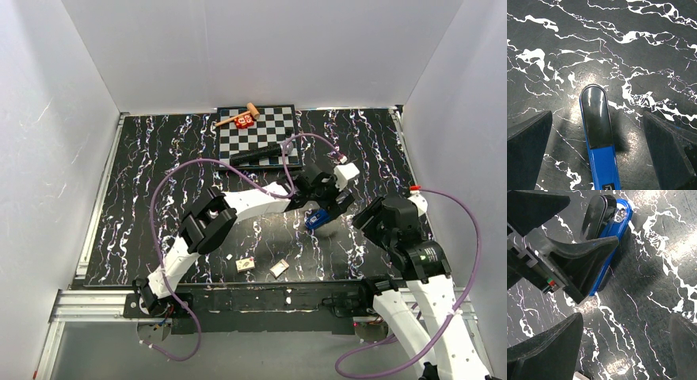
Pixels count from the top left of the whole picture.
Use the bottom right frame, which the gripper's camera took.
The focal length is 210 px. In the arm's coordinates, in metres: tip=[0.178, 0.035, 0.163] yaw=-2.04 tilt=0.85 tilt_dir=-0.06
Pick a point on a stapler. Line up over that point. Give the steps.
Stapler: at (610, 213)
Where the gripper would land: (672, 294)
Error right in the picture ≈ -0.070 m
Error up in the picture ≈ 0.105 m
Picture right, in the arm's axes = (cos(yaw), sin(yaw)) = (cos(-2.04), sin(-2.04)) = (-0.452, -0.892)
Picture up, in the arm's axes = (-sin(yaw), cos(yaw)) = (0.892, -0.452)
Move = error right × picture right + error up × picture up = -0.070 × (-0.452, -0.892) + 0.105 × (0.892, -0.452) = (0.125, 0.015) m
New position = tip + move = (0.178, 0.035) + (0.125, 0.015) = (0.303, 0.050) m
Distance to move = √(0.125² + 0.015²) = 0.126 m
Lined up already (within 0.02 m)? 0.126 ≥ 0.02, so no
